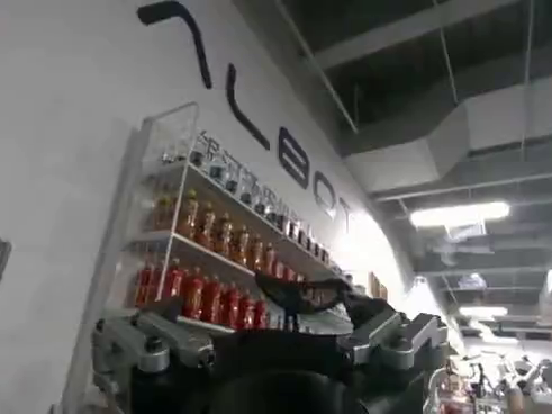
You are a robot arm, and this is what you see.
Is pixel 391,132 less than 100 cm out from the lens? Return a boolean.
false
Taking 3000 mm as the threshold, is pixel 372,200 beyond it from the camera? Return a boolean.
false
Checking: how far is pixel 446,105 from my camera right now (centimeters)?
181.5 cm
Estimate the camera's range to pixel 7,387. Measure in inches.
15.9 in
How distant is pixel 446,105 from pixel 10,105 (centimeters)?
181.9 cm
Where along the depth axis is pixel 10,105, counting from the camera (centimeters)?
45.6 cm
